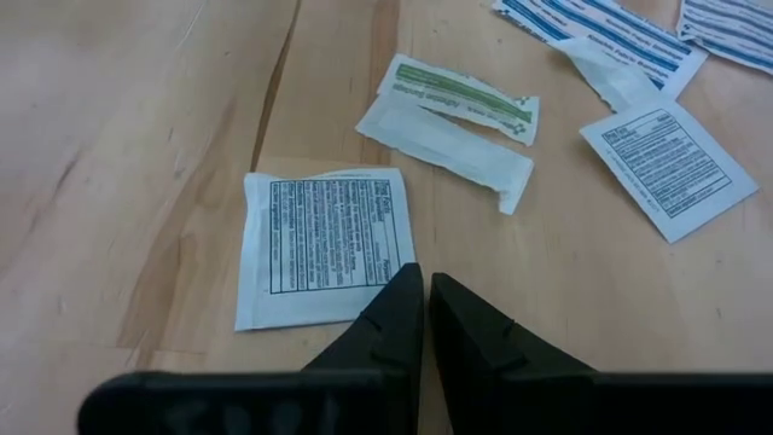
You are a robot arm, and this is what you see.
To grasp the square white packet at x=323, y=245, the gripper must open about 0.04 m.
